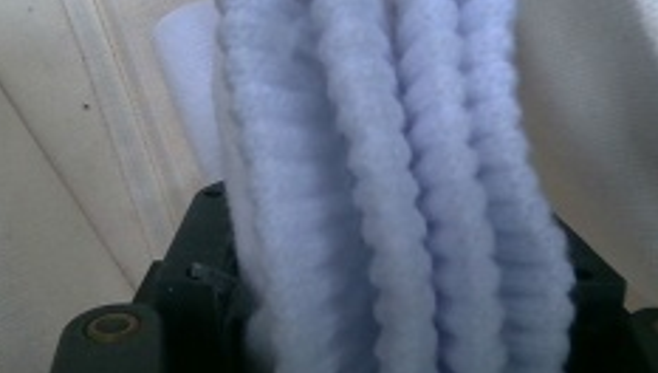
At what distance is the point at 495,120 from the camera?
0.074m

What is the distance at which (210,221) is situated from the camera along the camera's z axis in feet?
0.317

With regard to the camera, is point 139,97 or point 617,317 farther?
point 139,97

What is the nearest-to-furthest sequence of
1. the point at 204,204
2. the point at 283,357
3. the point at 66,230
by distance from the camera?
the point at 283,357 < the point at 204,204 < the point at 66,230

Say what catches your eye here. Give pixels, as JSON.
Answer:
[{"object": "soft folded cloth", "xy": [405, 182]}]

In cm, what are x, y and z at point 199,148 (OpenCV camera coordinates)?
(-3.5, -1.0, 16.3)

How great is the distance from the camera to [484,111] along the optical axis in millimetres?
74

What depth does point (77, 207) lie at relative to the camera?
16.2 cm

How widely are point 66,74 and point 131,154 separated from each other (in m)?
0.027

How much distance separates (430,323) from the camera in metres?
0.072

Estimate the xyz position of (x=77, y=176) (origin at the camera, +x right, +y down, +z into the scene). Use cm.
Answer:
(-6.7, -0.3, 16.2)

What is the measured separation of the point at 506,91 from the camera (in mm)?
75

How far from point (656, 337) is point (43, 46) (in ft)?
0.503

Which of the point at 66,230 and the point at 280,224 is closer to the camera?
the point at 280,224

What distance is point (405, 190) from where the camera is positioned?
7.2 cm

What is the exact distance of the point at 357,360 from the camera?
73 mm

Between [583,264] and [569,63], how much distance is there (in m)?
0.027

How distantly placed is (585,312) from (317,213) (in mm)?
36
